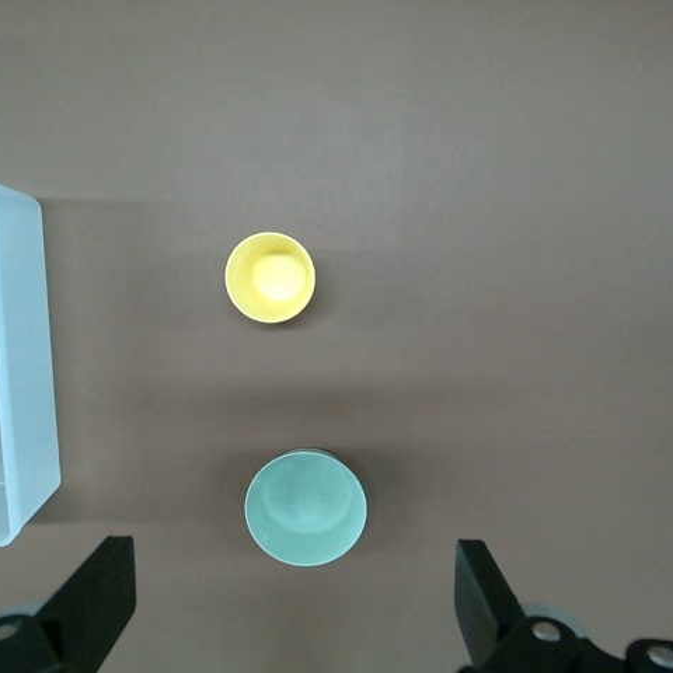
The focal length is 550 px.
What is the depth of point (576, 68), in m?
0.511
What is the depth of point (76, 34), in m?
0.505
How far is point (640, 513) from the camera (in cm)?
59.0
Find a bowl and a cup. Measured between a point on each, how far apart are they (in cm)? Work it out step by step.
Bowl: at (306, 506), depth ≈ 58.2 cm
Cup: at (271, 278), depth ≈ 53.6 cm
Offset in the image plane ≈ 24.1 cm
Depth offset = 58.2 − 53.6 = 4.6 cm
Straight-line distance = √(offset in the image plane² + depth offset²) = √(24.1² + 4.6²) = 24.5 cm
